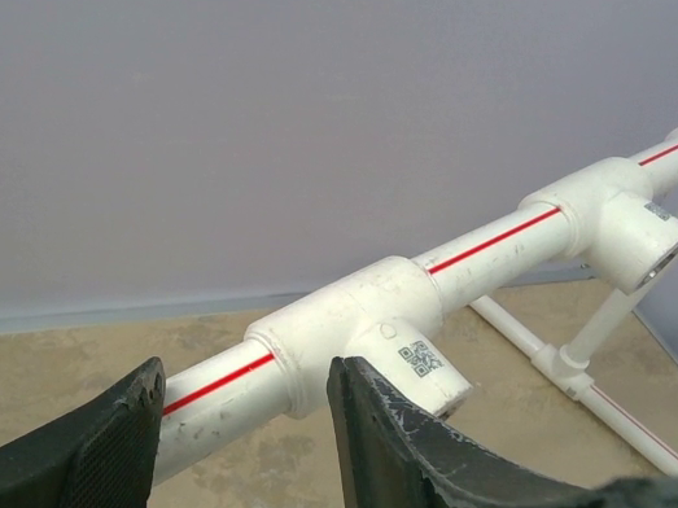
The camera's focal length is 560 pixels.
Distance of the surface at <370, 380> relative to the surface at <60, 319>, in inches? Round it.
23 inches or so.
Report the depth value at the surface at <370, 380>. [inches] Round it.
Approximately 5 inches.
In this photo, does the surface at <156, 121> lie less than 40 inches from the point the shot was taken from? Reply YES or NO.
YES
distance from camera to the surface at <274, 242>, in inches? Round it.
25 inches or so.
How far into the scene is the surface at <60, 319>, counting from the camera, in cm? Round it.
61 centimetres.
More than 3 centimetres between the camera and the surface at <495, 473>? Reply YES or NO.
YES
